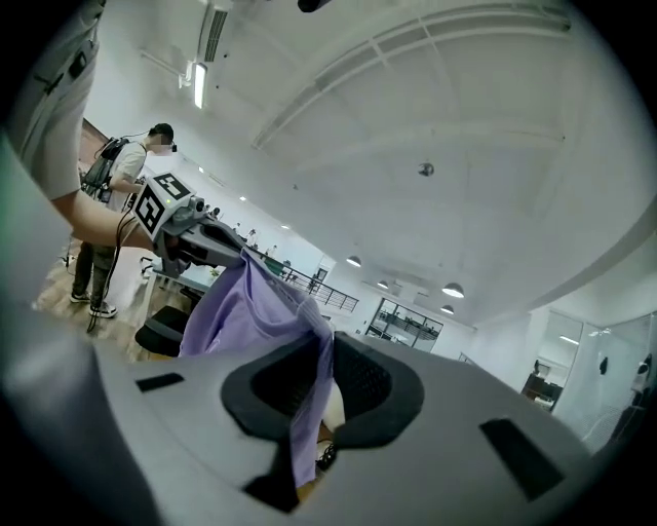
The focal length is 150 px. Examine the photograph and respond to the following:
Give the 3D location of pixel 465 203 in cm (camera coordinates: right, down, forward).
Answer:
(242.2, -93.0, 211.4)

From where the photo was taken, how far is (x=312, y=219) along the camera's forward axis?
4851 millimetres

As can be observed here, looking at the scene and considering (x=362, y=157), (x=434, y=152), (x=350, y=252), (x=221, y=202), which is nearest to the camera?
(x=434, y=152)

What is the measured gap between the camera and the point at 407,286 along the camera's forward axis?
17.377 feet

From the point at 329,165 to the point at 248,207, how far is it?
9.799 ft

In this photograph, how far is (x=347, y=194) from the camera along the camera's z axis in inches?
143.97

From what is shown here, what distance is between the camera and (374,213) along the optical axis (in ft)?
12.175

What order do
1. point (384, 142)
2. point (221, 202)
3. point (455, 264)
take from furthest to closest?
1. point (221, 202)
2. point (455, 264)
3. point (384, 142)

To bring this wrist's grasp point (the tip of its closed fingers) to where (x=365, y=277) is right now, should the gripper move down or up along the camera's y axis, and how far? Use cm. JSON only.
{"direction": "down", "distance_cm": 77.4}

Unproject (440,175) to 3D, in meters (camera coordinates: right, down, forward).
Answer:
(1.842, -1.330, 2.020)

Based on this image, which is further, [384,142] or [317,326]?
[384,142]

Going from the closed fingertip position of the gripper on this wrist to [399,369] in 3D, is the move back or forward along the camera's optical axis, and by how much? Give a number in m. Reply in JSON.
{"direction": "back", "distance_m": 0.051}

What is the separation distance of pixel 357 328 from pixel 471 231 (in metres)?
4.814

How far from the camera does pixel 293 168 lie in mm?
3741

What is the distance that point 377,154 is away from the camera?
236.8cm

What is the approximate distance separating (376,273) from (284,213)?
12.934 ft

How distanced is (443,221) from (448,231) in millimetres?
313

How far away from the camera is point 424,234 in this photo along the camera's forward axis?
130.77 inches

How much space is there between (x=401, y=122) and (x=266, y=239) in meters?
4.691

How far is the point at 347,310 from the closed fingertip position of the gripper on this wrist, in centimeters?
601.5

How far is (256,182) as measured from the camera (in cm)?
387.4

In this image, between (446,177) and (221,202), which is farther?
(221,202)

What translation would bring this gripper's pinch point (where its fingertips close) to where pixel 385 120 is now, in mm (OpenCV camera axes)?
(861, -2068, 1668)

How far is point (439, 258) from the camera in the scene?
3.619 meters

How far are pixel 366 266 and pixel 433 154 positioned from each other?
4.405 metres

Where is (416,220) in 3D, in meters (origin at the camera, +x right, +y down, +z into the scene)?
(1.978, -0.815, 3.144)

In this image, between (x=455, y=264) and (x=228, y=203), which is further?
(x=228, y=203)
